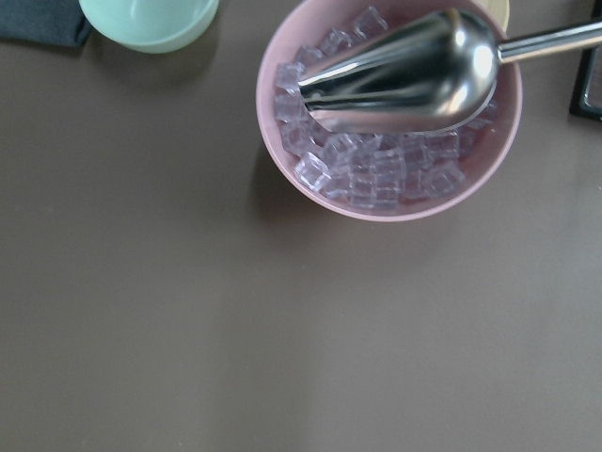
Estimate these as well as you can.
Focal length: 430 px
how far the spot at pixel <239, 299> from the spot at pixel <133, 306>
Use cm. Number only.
10.5

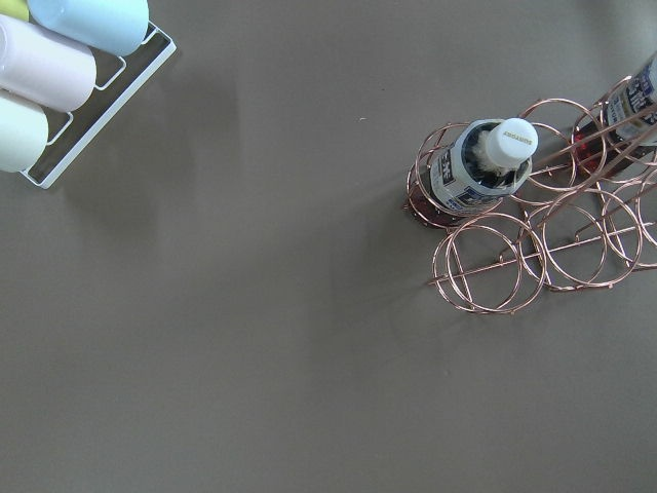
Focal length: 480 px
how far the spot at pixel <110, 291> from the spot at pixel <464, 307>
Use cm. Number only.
38.5

